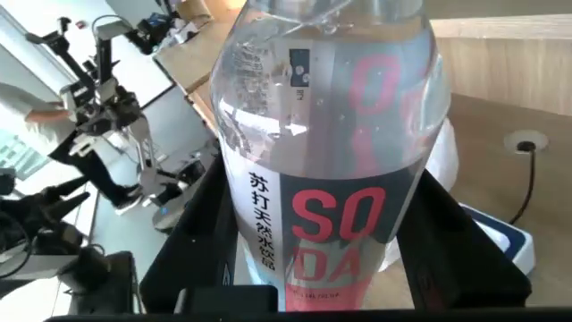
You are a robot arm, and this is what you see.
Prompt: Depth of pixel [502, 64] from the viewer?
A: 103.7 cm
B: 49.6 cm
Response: B

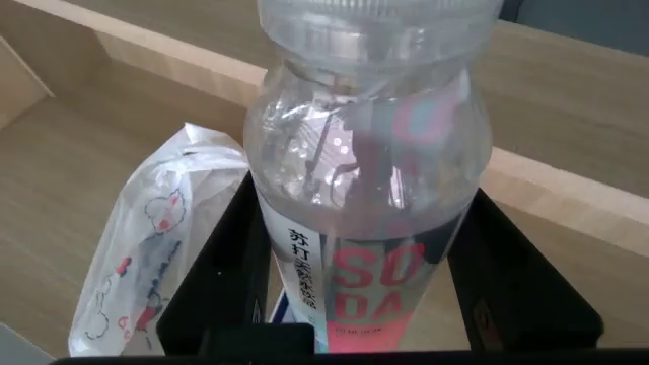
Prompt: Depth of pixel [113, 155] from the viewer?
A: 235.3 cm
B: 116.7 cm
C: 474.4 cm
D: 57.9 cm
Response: D

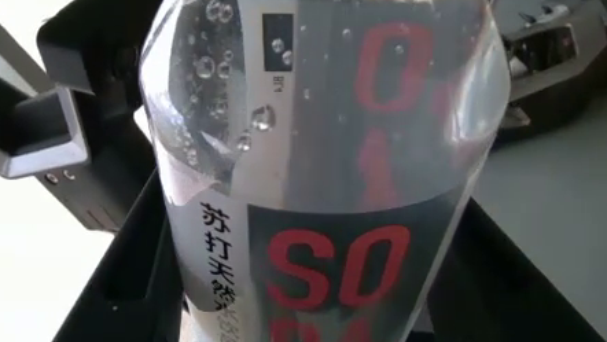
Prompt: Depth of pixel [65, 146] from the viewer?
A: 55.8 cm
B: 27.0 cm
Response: B

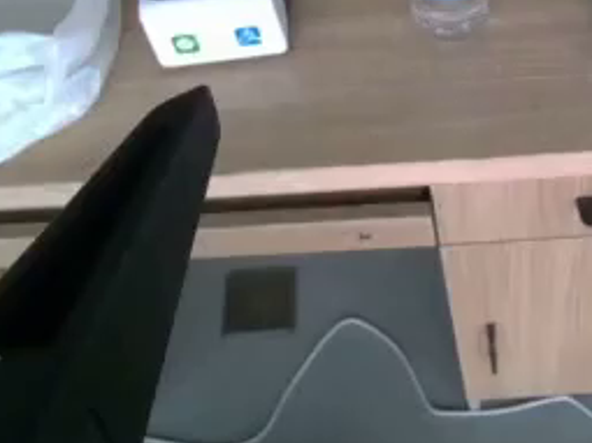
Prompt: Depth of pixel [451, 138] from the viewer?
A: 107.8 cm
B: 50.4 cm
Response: B

